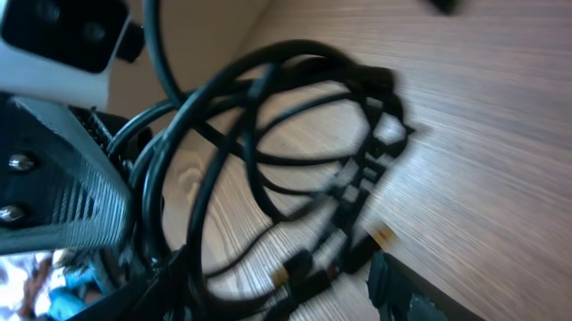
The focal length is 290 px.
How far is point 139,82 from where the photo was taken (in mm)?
771

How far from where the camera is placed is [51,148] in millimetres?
111

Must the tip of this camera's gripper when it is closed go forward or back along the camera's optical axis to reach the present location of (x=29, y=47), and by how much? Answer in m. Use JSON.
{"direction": "forward", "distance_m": 0.029}

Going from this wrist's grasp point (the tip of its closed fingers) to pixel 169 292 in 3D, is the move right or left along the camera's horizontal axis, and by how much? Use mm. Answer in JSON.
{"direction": "left", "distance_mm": 31}

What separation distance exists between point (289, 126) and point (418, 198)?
11.37 inches

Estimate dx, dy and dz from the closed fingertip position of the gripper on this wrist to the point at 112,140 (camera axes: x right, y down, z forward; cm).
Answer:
(-7.2, -4.3, 2.7)

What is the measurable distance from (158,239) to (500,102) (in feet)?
1.216

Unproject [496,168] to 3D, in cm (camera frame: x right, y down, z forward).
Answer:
(22.3, 0.9, 30.0)

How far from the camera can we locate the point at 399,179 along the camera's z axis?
36.8 cm

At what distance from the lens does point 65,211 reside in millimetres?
109

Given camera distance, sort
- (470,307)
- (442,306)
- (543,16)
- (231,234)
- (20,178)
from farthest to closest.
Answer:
(231,234)
(543,16)
(470,307)
(20,178)
(442,306)

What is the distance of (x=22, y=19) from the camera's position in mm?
120

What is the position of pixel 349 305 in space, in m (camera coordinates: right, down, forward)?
(0.081, 0.179, 0.353)

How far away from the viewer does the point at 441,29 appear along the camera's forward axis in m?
0.405

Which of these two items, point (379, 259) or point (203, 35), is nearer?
point (379, 259)

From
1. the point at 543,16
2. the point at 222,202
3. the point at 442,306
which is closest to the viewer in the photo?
the point at 442,306

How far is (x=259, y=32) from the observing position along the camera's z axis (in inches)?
31.68

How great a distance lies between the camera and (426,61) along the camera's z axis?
15.90 inches

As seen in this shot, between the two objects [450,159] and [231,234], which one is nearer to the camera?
[450,159]

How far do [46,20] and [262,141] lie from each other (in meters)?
0.484

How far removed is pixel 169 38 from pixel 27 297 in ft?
7.123

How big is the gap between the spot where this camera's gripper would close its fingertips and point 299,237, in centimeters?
36.1

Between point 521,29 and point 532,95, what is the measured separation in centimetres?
9.0

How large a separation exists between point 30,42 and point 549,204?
38.7 cm

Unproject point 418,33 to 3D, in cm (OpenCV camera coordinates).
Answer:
(20.3, -19.0, 43.1)

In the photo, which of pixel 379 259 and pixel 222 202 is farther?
pixel 222 202

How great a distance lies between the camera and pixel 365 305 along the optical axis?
13.38 inches
